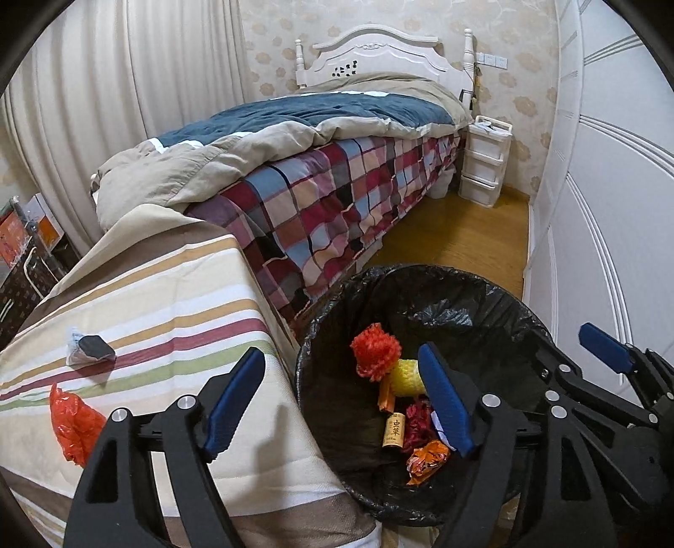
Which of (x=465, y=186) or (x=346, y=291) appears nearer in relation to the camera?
(x=346, y=291)

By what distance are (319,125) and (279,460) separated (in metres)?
0.586

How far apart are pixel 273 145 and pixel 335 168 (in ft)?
0.621

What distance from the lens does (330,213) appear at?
0.596 meters

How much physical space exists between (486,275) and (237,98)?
7.640ft

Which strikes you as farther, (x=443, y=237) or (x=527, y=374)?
(x=443, y=237)

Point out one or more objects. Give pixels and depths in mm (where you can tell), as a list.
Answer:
- orange plastic scrap (74, 426)
- bin (485, 291): 274 mm
- striped bench (177, 304): 184 mm
- small grey-and-black packet (91, 348)
- red foam net (375, 352)

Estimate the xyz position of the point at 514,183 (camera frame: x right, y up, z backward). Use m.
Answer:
(1.330, 0.752, -1.514)

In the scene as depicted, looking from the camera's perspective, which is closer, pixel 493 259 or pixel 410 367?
pixel 410 367

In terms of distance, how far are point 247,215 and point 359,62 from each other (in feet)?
6.632

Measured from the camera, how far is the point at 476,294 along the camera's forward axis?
0.920ft

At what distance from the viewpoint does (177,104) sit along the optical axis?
1.318 metres

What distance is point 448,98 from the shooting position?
1167 mm

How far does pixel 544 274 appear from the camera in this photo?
0.706 metres

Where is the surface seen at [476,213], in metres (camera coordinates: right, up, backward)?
(0.875, 0.441, -1.430)

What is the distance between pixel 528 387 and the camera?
206mm

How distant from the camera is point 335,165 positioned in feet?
1.814

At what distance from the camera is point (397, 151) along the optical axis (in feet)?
2.533
